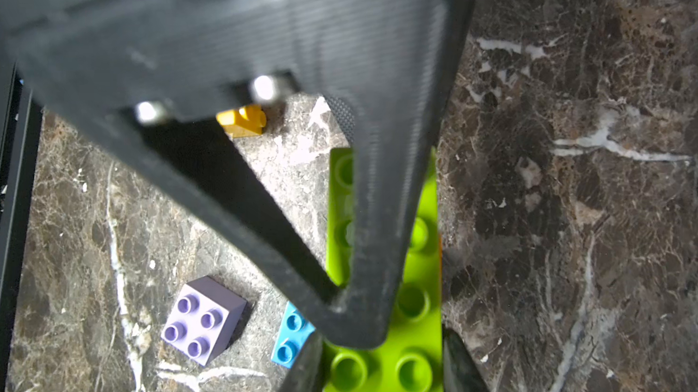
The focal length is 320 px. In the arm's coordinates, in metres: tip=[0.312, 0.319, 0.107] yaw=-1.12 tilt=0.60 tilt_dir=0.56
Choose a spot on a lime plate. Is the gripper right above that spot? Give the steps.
Lime plate: at (381, 368)
Going straight down, the gripper lands at: (379, 345)
Error right in the picture ≈ 0.001 m
Error up in the picture ≈ 0.000 m
Picture right, in the arm's axes = (cos(yaw), sin(yaw)) = (cos(-1.12), sin(-1.12)) = (0.436, -0.900)
Picture up, in the arm's axes = (-sin(yaw), cos(yaw)) = (0.900, 0.436)
Move = error right × picture right + error up × picture up = 0.001 × (0.436, -0.900) + 0.000 × (0.900, 0.436) = (0.000, -0.001) m
Target = tip + move = (0.312, 0.319) + (0.000, -0.001) = (0.312, 0.318) m
Distance to move = √(0.000² + (-0.001)²) = 0.001 m
Lined up (within 0.02 m)? 0.001 < 0.02, so yes
